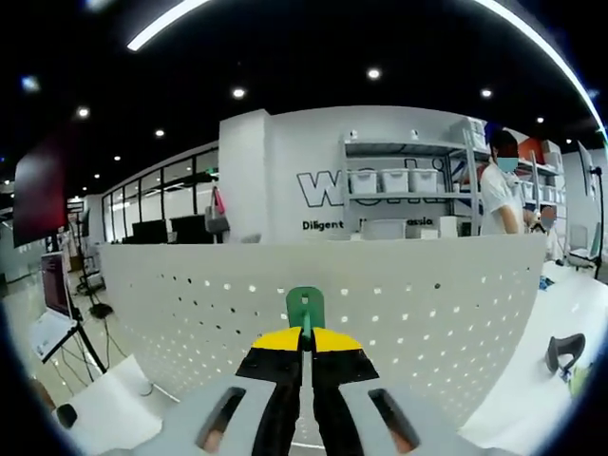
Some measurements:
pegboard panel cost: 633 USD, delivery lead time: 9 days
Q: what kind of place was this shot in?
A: It looks like an indoor office or workshop with a dark ceiling and white walls.
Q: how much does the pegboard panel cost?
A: The pegboard panel costs 633 USD.
Q: Can you tell if the green hook at (x=305, y=309) is closer to the camera than the surface at (x=167, y=170)? Answer in JSON.
A: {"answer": true}
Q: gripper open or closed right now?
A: Closed, or very nearly.
Q: What's the camera's distance to the surface at (x=447, y=275), in metres? Answer in JSON.
A: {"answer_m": 0.132}
Q: dist the surface at (x=450, y=312) to the green hook at (x=305, y=309), in metres? Answer in JSON.
A: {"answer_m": 0.129}
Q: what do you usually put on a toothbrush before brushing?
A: Toothpaste
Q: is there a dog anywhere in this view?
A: No, there's no dog in view.
